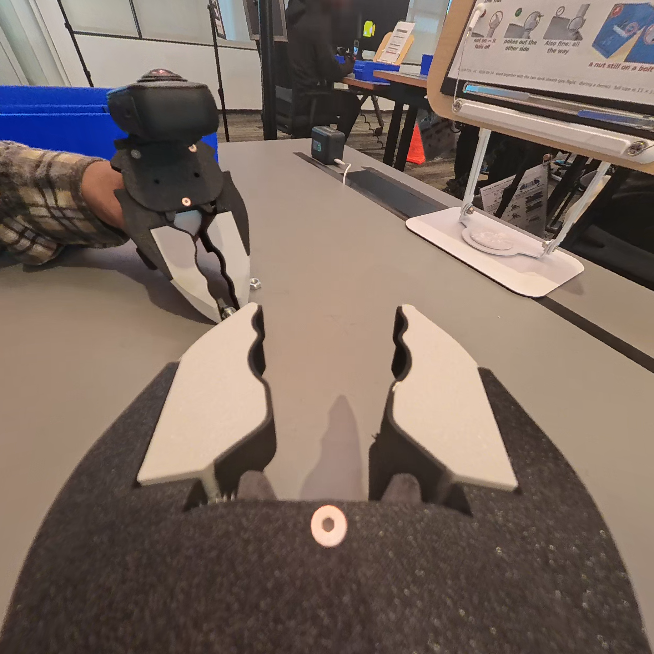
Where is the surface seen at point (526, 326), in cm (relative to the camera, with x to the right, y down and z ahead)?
(21.5, 0.0, 30.8)

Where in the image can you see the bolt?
(227, 311)

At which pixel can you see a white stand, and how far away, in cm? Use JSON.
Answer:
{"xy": [496, 251], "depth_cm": 40.5}

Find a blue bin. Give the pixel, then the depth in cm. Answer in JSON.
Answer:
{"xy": [44, 121], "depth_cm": 36.2}

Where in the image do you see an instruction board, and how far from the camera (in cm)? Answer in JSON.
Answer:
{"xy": [567, 51], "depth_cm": 27.5}

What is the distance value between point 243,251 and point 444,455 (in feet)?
0.80

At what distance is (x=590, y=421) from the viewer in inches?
9.06

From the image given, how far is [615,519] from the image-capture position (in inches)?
7.11

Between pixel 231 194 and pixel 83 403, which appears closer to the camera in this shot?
pixel 83 403

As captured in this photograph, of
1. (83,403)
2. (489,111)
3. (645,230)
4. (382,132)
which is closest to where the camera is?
(83,403)

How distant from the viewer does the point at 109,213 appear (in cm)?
25.1

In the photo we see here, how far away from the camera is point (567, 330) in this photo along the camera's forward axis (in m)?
0.31

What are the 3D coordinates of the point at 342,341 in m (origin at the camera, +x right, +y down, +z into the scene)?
(0.014, 0.013, 0.272)

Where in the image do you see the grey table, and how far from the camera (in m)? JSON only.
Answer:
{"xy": [322, 225], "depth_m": 0.435}

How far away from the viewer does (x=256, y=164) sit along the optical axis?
604 mm

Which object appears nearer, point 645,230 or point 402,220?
point 402,220

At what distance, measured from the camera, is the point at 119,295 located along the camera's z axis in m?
0.29

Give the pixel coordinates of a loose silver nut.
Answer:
(255, 283)

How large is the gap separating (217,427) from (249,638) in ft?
0.13

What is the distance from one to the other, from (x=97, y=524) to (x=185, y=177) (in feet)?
0.81

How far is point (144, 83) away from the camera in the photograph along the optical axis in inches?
5.76

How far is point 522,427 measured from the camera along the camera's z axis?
0.232 ft

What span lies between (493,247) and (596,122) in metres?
0.16
